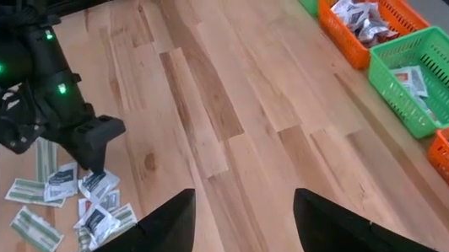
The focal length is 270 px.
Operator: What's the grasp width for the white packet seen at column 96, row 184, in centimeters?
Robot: 4.9
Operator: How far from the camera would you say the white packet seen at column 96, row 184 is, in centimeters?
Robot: 40.8
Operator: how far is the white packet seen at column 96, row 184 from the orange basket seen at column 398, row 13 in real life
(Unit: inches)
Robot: 21.8
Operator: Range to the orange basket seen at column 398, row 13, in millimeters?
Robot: 447
